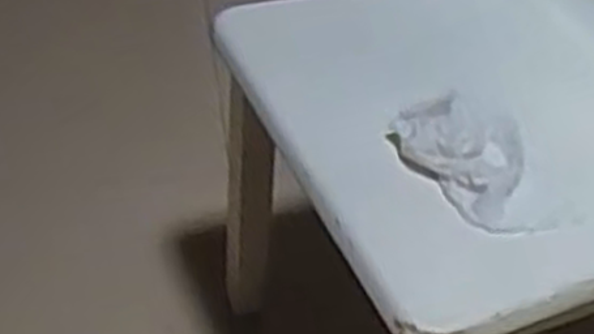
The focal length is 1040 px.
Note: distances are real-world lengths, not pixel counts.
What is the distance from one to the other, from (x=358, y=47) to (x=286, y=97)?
96mm

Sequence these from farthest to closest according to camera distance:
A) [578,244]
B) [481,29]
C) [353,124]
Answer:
[481,29] > [353,124] > [578,244]

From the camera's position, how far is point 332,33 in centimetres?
102.3

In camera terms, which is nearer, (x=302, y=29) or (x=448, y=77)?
(x=448, y=77)

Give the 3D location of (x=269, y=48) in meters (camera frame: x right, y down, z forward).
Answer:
(-0.027, -0.114, 1.003)

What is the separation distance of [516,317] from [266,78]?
0.335m

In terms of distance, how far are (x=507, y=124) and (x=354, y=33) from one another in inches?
7.87

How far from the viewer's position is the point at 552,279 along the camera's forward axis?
0.791 m

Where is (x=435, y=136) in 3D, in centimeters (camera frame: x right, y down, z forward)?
(11.4, -2.5, 86.8)

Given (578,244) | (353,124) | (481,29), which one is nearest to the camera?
(578,244)

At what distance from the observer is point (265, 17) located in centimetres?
104.4

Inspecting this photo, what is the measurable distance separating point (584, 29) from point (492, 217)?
1.021ft

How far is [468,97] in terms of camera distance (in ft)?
2.985

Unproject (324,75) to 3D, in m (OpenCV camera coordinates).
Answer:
(0.025, -0.086, 0.977)

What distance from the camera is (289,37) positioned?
1018 millimetres

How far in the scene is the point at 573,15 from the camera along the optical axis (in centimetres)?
107.0

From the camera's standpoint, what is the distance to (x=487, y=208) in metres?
0.832

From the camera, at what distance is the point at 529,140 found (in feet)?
2.887

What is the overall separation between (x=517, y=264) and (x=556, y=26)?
33.3cm

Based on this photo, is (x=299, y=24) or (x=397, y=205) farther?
(x=299, y=24)

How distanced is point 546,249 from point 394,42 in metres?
0.276

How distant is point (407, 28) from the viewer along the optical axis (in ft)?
3.304

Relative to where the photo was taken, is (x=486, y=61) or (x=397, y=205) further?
(x=486, y=61)
